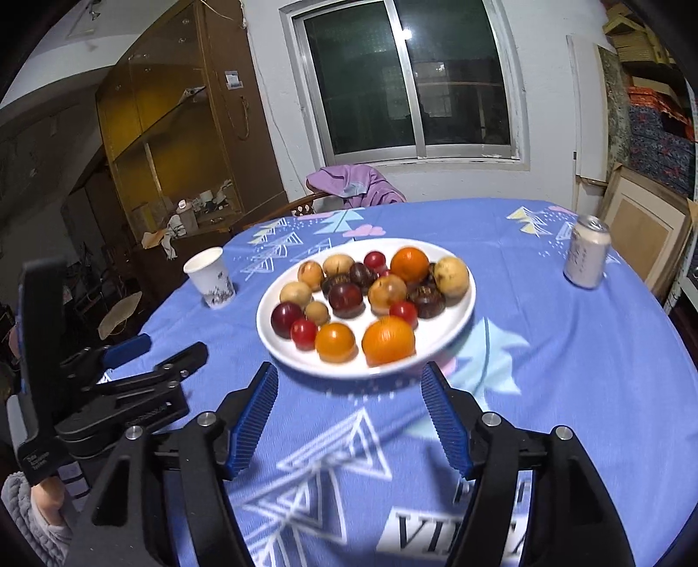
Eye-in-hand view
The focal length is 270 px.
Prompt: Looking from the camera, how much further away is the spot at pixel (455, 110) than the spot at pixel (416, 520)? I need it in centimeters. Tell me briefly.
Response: by 96cm

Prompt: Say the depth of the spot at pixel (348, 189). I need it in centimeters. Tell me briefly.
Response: I'd estimate 111cm.

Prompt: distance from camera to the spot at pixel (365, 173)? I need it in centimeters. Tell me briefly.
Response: Depth: 107cm.

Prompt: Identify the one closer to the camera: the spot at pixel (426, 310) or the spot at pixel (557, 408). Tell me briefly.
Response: the spot at pixel (557, 408)

